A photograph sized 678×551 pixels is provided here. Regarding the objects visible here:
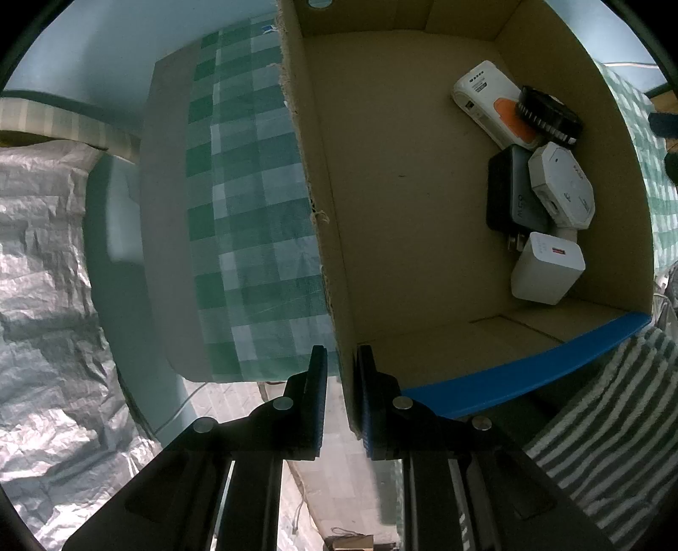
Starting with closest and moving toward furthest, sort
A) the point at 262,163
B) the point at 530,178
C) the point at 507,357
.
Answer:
the point at 507,357 → the point at 530,178 → the point at 262,163

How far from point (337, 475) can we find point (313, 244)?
123.2 centimetres

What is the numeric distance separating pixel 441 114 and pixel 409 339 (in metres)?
0.186

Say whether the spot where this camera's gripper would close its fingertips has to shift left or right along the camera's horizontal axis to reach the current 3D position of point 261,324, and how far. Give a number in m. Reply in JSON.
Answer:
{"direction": "left", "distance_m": 0.060}

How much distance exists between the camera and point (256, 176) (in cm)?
18.7

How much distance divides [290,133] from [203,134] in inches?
3.34

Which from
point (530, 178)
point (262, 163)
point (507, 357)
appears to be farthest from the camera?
point (262, 163)

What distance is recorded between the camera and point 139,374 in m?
0.301

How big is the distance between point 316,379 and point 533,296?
181 millimetres

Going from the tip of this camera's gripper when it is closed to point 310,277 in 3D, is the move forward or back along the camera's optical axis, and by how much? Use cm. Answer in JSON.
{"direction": "forward", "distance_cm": 6.3}

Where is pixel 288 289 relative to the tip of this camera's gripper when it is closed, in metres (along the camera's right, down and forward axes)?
(-0.037, -0.032, 0.065)

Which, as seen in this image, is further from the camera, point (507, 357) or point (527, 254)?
point (527, 254)

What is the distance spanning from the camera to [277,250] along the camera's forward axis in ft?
0.632

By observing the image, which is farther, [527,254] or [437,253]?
[437,253]

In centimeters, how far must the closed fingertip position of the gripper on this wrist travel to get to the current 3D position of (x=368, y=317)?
6.8

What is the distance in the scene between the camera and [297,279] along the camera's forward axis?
0.638 feet

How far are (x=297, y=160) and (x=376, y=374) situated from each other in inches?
6.48

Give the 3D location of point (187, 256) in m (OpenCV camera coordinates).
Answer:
(-0.129, -0.025, 0.197)

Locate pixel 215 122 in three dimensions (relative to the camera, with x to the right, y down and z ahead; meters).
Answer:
(-0.110, -0.147, 0.182)

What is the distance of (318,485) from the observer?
3.316ft

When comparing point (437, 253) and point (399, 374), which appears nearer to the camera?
point (399, 374)

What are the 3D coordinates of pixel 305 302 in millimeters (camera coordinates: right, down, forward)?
(-24, 13, 196)

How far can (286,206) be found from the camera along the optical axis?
0.189m

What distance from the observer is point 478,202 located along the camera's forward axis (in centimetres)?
17.9

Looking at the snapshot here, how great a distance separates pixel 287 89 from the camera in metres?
0.073

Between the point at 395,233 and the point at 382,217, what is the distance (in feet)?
0.049

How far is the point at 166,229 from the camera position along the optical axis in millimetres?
195
